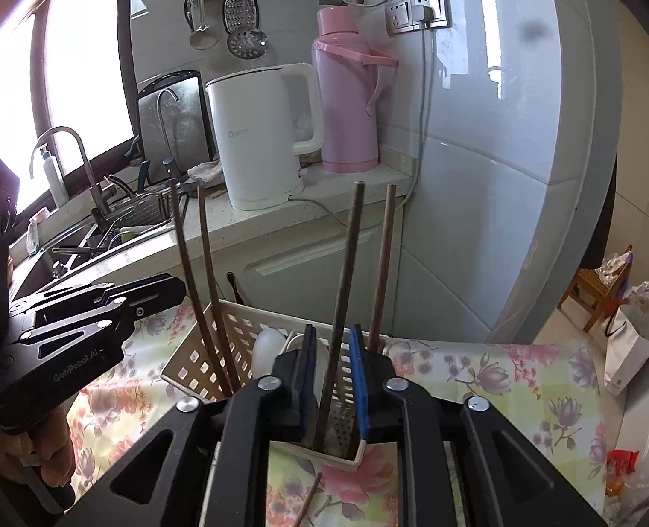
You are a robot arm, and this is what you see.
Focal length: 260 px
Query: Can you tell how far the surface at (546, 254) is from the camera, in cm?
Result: I'd estimate 35.7 cm.
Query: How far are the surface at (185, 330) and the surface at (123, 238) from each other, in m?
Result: Roughly 0.482 m.
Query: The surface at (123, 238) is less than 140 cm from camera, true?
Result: yes
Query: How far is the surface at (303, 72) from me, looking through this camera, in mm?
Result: I'd say 353 mm.
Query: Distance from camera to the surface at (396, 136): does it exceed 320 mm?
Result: yes
